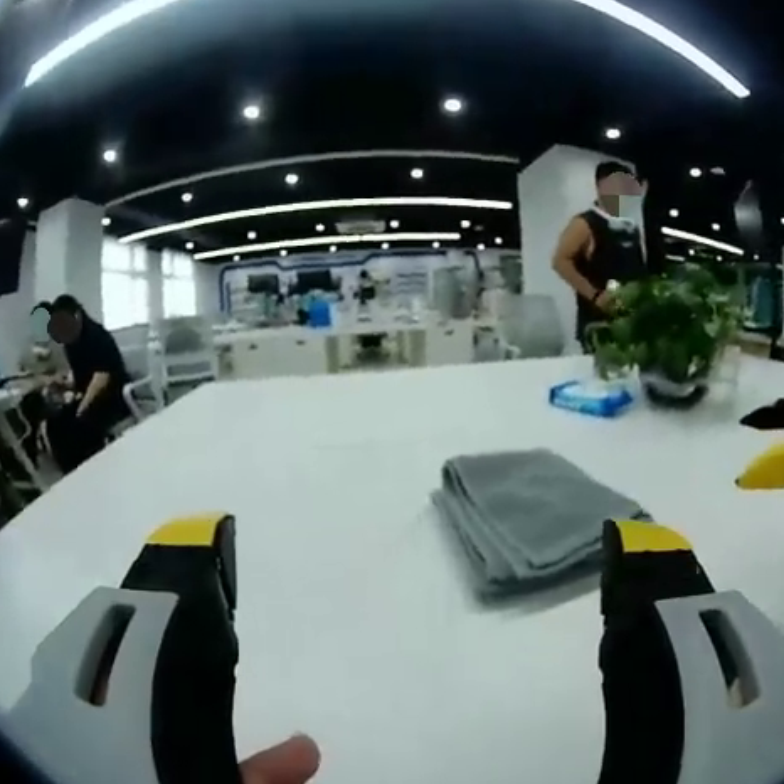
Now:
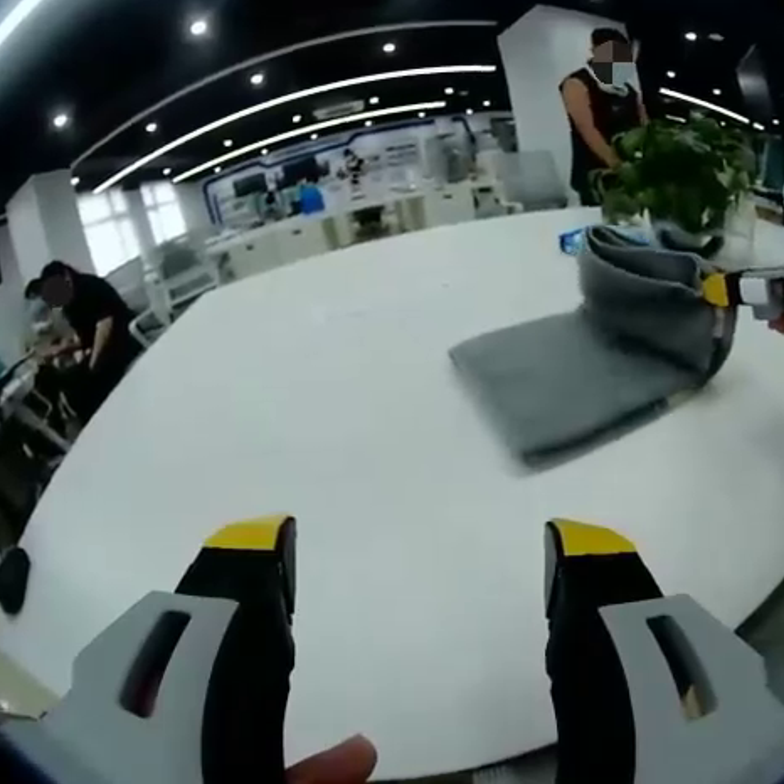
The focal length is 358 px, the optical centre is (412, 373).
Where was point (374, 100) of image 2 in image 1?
[394, 223]
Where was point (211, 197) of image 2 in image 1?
[225, 285]
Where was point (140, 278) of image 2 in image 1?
[143, 343]
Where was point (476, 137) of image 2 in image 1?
[485, 273]
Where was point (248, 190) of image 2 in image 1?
[260, 288]
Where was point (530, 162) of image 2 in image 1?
[532, 305]
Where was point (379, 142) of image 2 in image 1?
[392, 266]
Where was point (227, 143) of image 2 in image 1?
[251, 236]
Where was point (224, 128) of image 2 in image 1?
[252, 219]
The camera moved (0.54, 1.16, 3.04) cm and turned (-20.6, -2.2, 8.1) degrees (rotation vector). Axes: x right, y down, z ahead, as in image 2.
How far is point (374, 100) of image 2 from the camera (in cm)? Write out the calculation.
Same point in image 1: (394, 223)
Lens distortion: too large to triangulate
Depth by eye ≈ 444.1 cm
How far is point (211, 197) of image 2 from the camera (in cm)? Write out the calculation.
Same point in image 1: (225, 285)
Lens distortion: too large to triangulate
Depth by eye ≈ 474.7 cm
